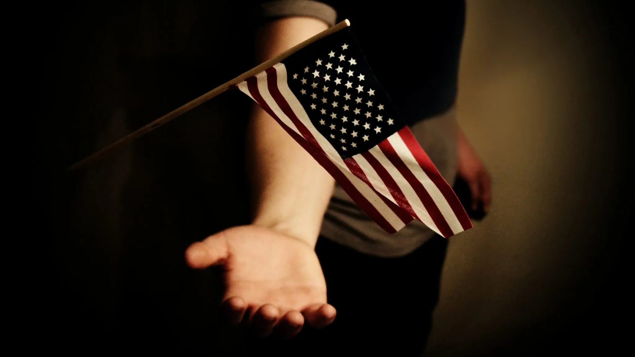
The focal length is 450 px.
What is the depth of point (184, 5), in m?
0.515
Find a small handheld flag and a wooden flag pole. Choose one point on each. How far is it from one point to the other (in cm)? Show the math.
Small handheld flag: pixel (341, 131), depth ≈ 36.1 cm
Wooden flag pole: pixel (207, 96), depth ≈ 35.8 cm
Difference in the image plane ≈ 11.1 cm
Depth difference = 36.1 - 35.8 = 0.3 cm
Total distance = sqrt(difference in the image plane^2 + depth difference^2) = sqrt(11.1^2 + 0.3^2) = 11.1 cm
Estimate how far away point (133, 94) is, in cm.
51.3
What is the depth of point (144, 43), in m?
0.509
